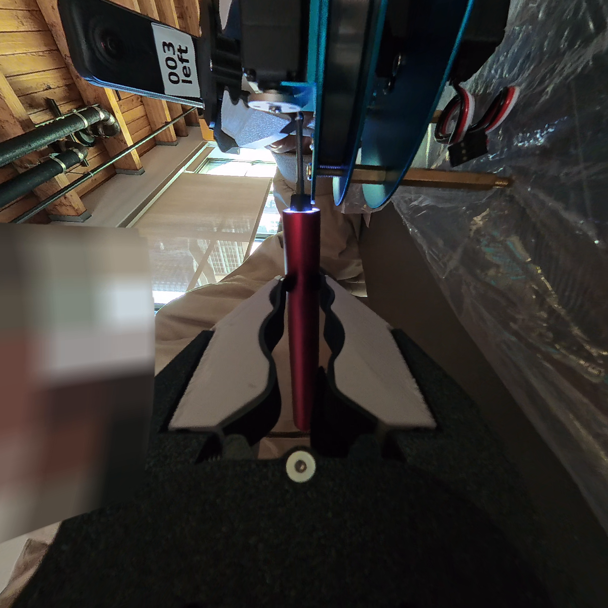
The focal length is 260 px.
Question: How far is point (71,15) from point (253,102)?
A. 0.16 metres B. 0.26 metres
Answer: A

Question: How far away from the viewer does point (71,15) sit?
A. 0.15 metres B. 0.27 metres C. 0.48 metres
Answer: A

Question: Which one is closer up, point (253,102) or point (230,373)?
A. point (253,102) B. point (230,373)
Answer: B

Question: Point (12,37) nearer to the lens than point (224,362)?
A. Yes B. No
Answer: B

